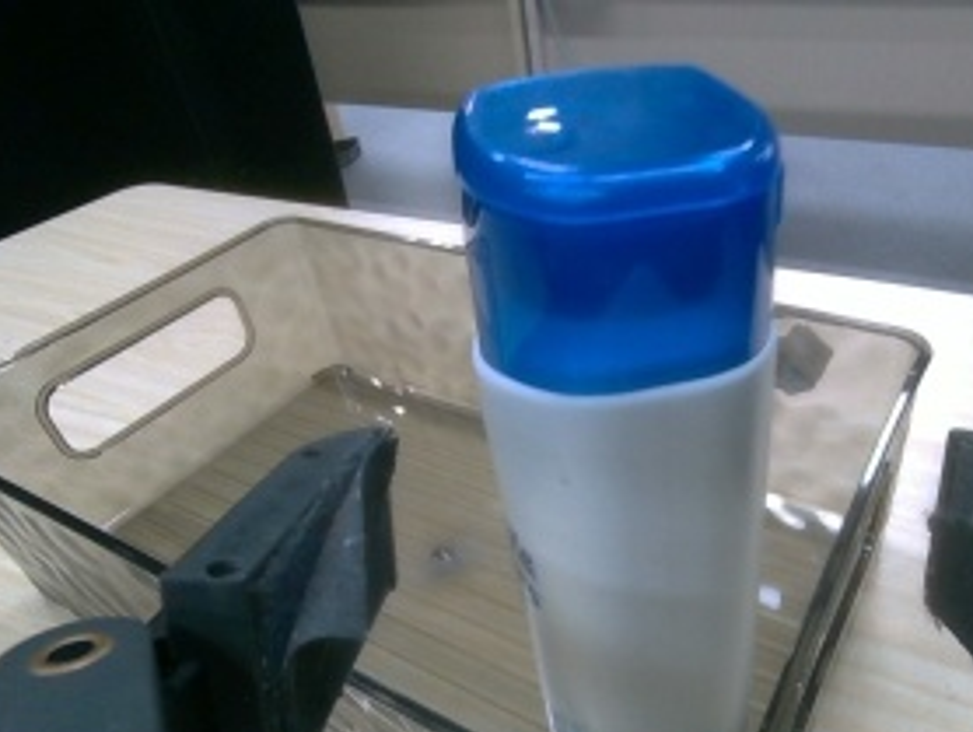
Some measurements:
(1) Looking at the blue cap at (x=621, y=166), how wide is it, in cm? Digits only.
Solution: 3.0
